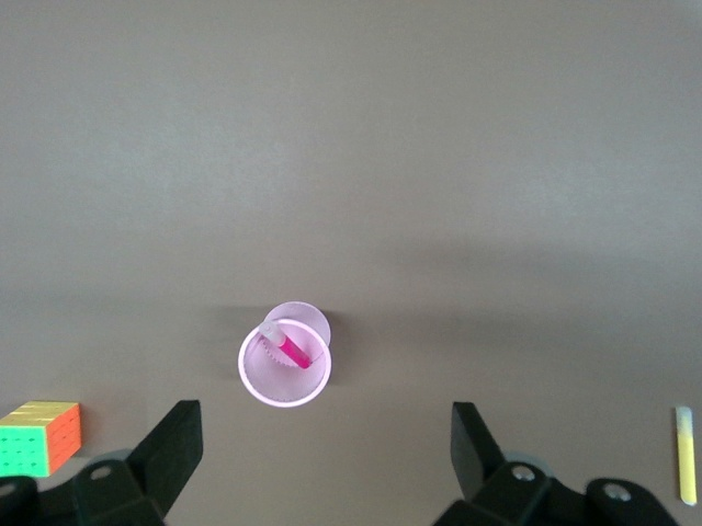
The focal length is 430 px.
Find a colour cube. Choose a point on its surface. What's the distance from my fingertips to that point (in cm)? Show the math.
Where the fingertips would meet: pixel (327, 428), depth ≈ 16.4 cm
Colour cube: pixel (42, 437), depth ≈ 46.0 cm
Forward = object depth - fingertip depth = 46.0 - 16.4 = 29.6 cm
Right of the fingertips ≈ -33.0 cm
Down from the fingertips ≈ 12.4 cm
Distance = √(forward² + right² + down²) = √(29.6² + (-33.0)² + 12.4²) = 46.0 cm
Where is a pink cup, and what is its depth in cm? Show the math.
Position in the image: (274, 385)
Edge pixels: (258, 326), (323, 387)
Size in the image = √((323 - 258)² + (387 - 326)²) = 89 px
Real size ≈ 9.0 cm
Distance = focal length × real size / size in the image = 430 × 9.0 / 89 = 43.5 cm
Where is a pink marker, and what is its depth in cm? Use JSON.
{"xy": [293, 350], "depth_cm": 44.9}
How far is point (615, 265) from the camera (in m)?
0.51
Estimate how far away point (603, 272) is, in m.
0.51
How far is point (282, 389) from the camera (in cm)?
44.9
